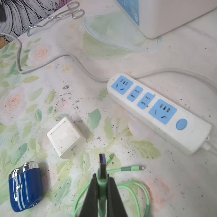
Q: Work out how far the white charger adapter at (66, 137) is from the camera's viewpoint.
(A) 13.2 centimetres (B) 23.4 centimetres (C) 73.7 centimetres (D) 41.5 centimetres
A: (B) 23.4 centimetres
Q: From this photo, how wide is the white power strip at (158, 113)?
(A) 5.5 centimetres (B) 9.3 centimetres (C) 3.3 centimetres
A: (A) 5.5 centimetres
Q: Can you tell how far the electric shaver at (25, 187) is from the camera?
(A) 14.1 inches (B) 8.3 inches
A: (B) 8.3 inches
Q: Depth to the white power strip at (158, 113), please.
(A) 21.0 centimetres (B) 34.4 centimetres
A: (A) 21.0 centimetres
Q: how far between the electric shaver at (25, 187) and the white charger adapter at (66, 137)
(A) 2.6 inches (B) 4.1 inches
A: (B) 4.1 inches
